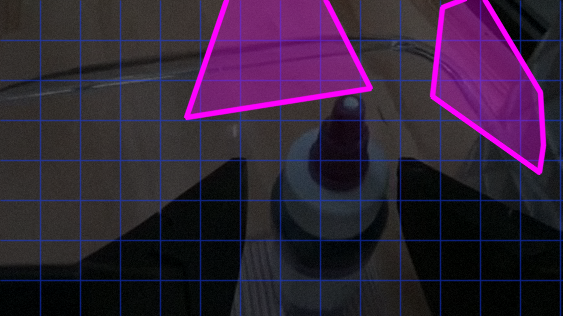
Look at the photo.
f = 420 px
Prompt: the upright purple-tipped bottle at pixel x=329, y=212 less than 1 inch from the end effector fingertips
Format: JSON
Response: {"value": true}

